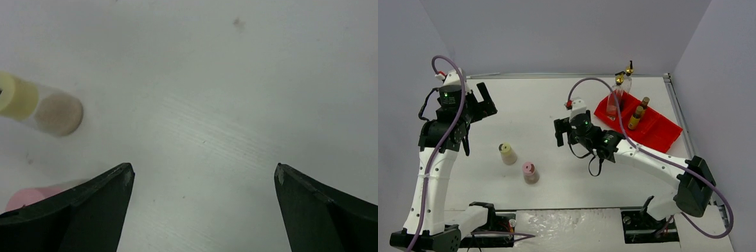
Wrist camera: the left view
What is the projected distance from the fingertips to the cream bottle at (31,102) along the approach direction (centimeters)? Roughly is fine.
12 cm more.

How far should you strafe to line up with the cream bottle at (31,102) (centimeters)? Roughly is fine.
Roughly 19 cm to the left.

